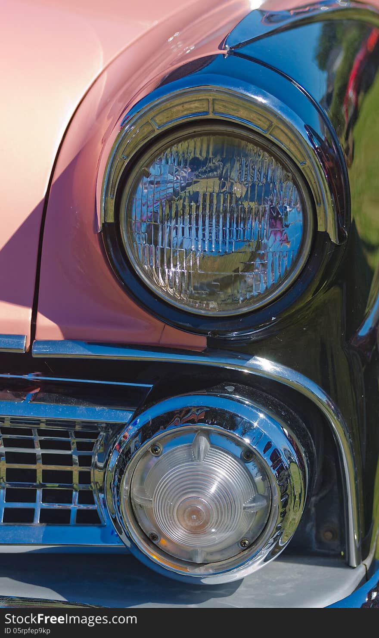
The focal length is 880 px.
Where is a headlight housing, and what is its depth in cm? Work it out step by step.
Position in the image: (211, 208)
Edges: (192, 87), (232, 334)
Apparent span = √((232 - 192)² + (334 - 87)²) = 250 px
Actual span ≈ 23.1 cm
Distance from the camera = focal length · actual span / apparent span = 880 · 23.1 / 250 = 81.3 cm
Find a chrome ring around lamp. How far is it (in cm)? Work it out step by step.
Position in the image: (209, 485)
Edges: (115, 527), (309, 439)
Apparent span = √((309 - 115)² + (527 - 439)²) = 213 px
Actual span ≈ 20.4 cm
Distance from the camera = focal length · actual span / apparent span = 880 · 20.4 / 213 = 84.3 cm
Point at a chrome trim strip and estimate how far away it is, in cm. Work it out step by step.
Position in the image: (249, 369)
Edges: (39, 341), (358, 468)
Apparent span = √((358 - 39)² + (468 - 341)²) = 343 px
Actual span ≈ 33.7 cm
Distance from the camera = focal length · actual span / apparent span = 880 · 33.7 / 343 = 86.5 cm
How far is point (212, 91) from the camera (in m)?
0.785
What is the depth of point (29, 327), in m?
0.874
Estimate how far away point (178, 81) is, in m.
0.801
